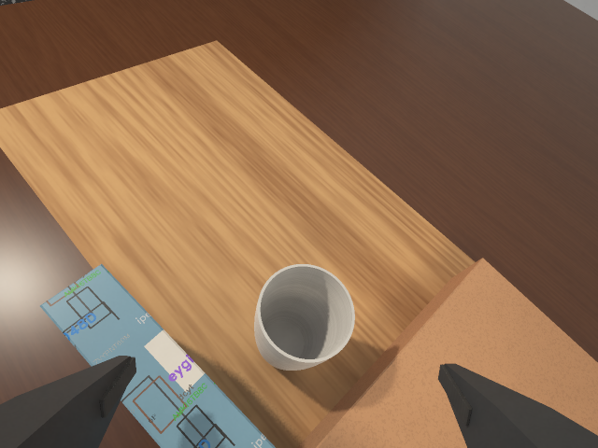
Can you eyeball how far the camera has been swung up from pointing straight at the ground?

~34°

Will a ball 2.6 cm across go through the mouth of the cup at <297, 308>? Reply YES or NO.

YES

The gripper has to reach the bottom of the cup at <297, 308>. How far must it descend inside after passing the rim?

~7.2 cm

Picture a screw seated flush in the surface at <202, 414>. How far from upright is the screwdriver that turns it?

~0°

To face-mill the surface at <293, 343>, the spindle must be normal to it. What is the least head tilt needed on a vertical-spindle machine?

~0°

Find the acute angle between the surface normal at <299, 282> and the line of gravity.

~87°

